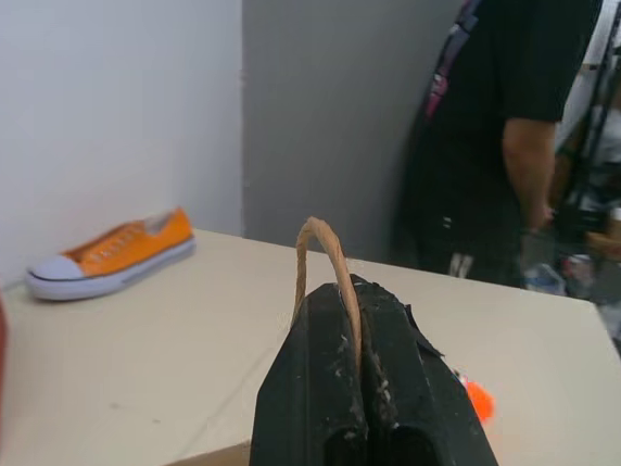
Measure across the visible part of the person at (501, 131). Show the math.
Physical size ≈ 26.2 cm
Opposite edges: (421, 113), (553, 144)
Apparent size = √((553 − 421)² + (144 − 113)²) = 136 px
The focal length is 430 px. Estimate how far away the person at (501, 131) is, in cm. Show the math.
Depth = focal length × physical size ÷ apparent size = 430 × 26.2 ÷ 136 = 82.8 cm
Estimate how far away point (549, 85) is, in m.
0.74
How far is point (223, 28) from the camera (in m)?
0.83
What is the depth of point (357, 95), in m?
0.92
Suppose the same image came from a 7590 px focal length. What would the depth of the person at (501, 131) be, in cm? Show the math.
Depth = focal length × physical size ÷ apparent size = 7590 × 26.2 ÷ 136 = 1462.2 cm
